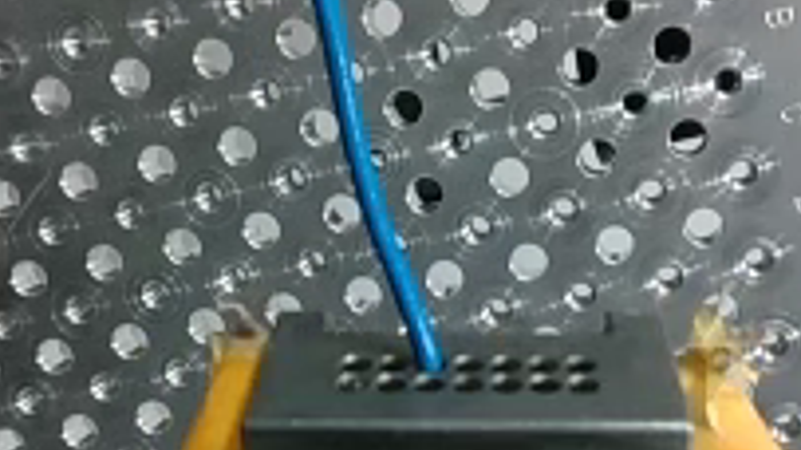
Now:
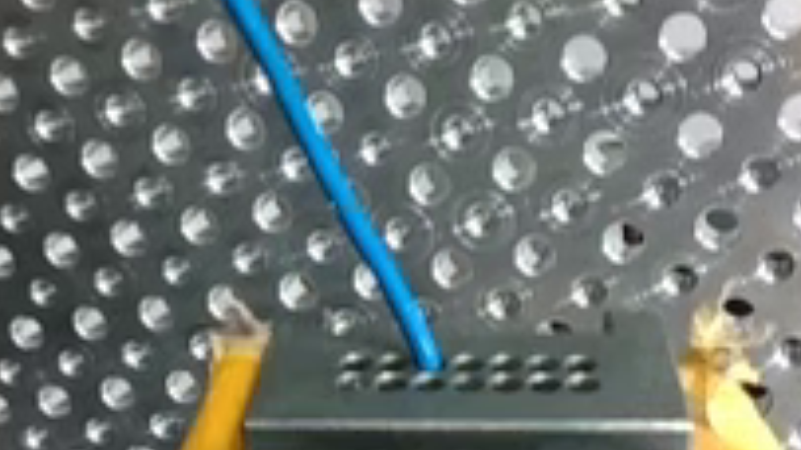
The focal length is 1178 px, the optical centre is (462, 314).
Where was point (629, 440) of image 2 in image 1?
moved
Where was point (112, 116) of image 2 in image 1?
out of view
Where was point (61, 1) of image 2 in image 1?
out of view
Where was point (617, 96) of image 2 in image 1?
out of view
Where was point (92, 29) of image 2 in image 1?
out of view
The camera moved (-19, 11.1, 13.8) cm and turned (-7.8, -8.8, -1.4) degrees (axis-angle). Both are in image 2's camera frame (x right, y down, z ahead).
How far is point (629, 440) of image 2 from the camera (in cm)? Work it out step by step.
Match in image 1: it moved, so can't triangulate
Depth by eye: about 11.1 cm
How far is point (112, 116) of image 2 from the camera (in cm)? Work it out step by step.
Match in image 1: out of view, so can't triangulate
Depth by eye: about 27.9 cm
